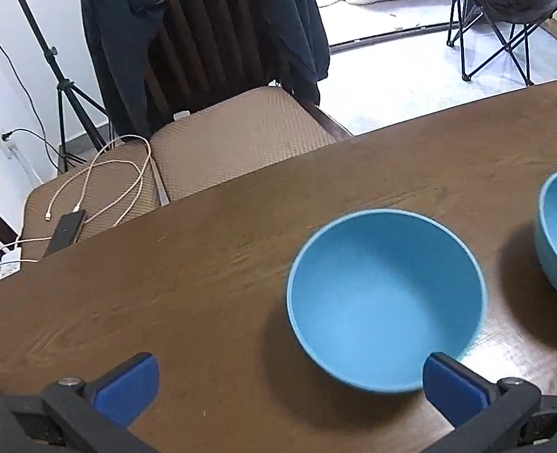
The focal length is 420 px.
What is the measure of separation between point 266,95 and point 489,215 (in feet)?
2.365

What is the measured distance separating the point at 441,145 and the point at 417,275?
8.03 inches

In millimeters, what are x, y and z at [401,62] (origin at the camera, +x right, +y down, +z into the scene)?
(598, -815, 1884)

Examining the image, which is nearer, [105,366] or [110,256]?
[105,366]

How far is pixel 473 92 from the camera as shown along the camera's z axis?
168.7 centimetres

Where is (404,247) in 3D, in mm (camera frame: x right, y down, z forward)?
(108, 17, 346)

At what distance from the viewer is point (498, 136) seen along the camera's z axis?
0.473 metres

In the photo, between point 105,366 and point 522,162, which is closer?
point 105,366

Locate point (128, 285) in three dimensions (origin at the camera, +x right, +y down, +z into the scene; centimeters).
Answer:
(-15.9, 6.0, 41.7)

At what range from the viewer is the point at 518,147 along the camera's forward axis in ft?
1.503

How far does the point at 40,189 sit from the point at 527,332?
3.640 ft

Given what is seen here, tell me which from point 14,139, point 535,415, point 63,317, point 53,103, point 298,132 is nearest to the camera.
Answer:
point 535,415

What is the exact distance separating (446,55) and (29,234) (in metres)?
1.986

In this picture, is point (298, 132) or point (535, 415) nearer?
point (535, 415)

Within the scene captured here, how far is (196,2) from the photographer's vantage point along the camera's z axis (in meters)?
0.871

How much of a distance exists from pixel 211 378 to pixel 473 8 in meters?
2.082

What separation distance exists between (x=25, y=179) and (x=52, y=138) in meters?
0.262

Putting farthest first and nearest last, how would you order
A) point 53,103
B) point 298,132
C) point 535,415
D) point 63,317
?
point 53,103 → point 298,132 → point 63,317 → point 535,415

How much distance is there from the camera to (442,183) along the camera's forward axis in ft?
1.436

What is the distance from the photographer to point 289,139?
0.886 m

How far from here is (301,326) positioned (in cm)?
29.6

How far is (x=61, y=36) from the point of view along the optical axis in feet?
3.998

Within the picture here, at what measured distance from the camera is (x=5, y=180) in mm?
1135
